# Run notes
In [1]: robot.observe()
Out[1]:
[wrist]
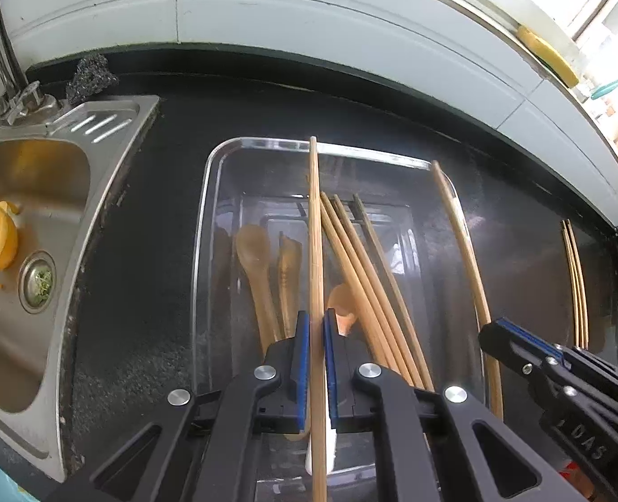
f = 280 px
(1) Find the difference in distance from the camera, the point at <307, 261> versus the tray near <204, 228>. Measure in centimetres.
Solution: approx. 5.2 cm
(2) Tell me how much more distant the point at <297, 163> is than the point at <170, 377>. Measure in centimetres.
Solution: approx. 4.6 cm
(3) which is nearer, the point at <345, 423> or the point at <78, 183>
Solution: the point at <345, 423>
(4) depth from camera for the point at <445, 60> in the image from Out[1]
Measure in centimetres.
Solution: approx. 23.2 cm
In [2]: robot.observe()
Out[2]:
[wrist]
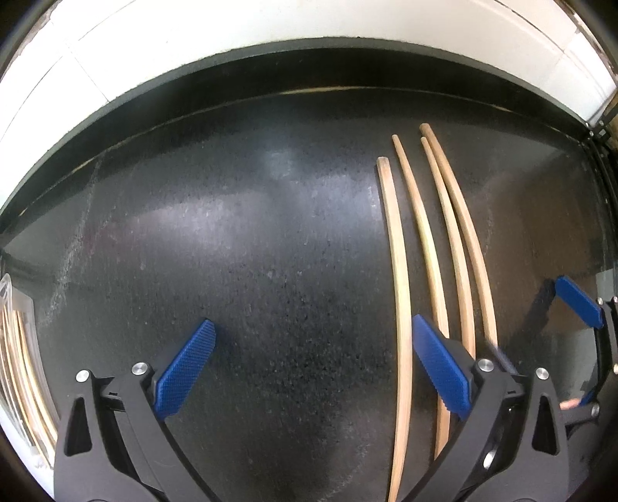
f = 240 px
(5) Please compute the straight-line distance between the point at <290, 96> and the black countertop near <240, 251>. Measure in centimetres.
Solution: approx. 11.5 cm
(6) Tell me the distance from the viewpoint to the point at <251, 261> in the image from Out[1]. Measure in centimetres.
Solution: approx. 19.5 cm
